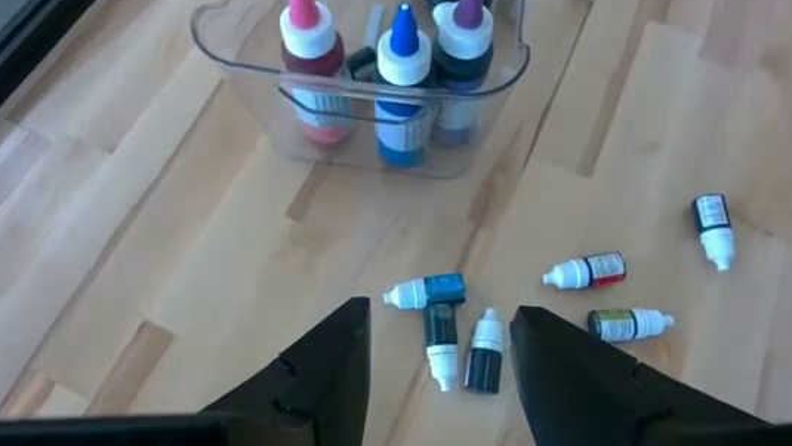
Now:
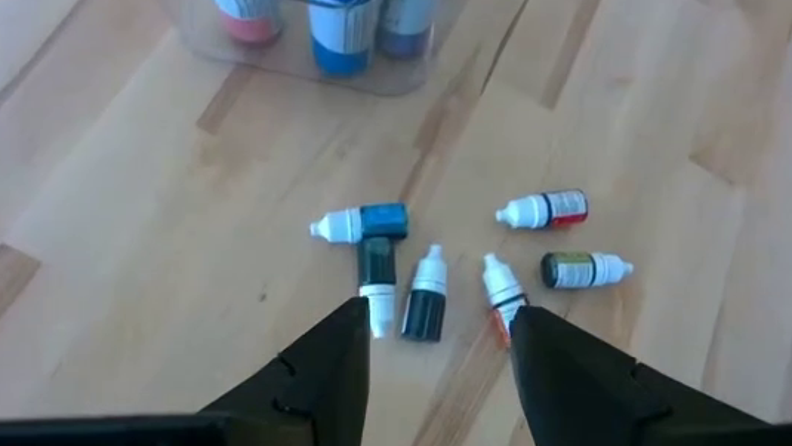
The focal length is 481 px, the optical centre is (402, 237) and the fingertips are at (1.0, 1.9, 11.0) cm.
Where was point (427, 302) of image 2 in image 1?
[485, 359]
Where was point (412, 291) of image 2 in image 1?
[472, 349]
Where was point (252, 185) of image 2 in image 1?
[333, 263]
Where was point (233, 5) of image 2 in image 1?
[314, 121]
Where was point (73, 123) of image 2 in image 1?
[192, 220]
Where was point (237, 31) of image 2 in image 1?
[315, 136]
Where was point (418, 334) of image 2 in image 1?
[479, 387]
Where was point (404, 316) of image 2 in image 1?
[466, 371]
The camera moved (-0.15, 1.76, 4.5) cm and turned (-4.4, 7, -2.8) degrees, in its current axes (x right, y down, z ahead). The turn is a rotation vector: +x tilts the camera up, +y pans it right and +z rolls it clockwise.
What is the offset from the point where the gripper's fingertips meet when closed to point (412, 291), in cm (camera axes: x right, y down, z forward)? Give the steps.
In image 1: (472, 349)
Lens distortion: small
Without the rotation = (472, 349) rotated by (4.4, -7, 2.8) degrees = (408, 312)
Shift in y = 312 - 291 = 21 px
Pixels from centre = 312 - 237 = 75 px
Depth = (focal length * move down - pixels from centre * move ahead) / shift = (481 * 1.76 - 75 * 4.5) / 21 = (846.56 - 337.5) / 21 = 509.06 / 21 = 24.2 cm
Right of the camera = (x - centre x) * depth / focal length = (412 - 402) * 24.2 / 481 = 0.5 cm
Down from the camera = (y - centre y) * depth / focal length = (291 - 237) * 24.2 / 481 = 2.7 cm
From the fingertips = (right, down, depth) - fingertips = (0.5, 2.7, 24.2) - (1.0, 1.9, 11.0) = (-0.5, 0.8, 13.2) cm
Between the fingers? no
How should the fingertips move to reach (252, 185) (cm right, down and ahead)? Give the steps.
In image 1: (333, 263)
Lens distortion: small
Without the rotation = (333, 263) rotated by (4.4, -7, 2.8) degrees = (271, 221)
Shift in y = 221 - 185 = 36 px
Pixels from centre = 221 - 237 = -16 px
Depth = (focal length * move down - pixels from centre * move ahead) / shift = (481 * 1.76 - (-16) * 4.5) / 36 = (846.56 - (-72)) / 36 = 918.56 / 36 = 25.5 cm
Right of the camera = (x - centre x) * depth / focal length = (252 - 402) * 25.5 / 481 = -8.0 cm
Down from the camera = (y - centre y) * depth / focal length = (185 - 237) * 25.5 / 481 = -2.8 cm
From the fingertips = (right, down, depth) - fingertips = (-8.0, -2.8, 25.5) - (1.0, 1.9, 11.0) = (-9.0, -4.7, 14.5) cm
Between the fingers? no
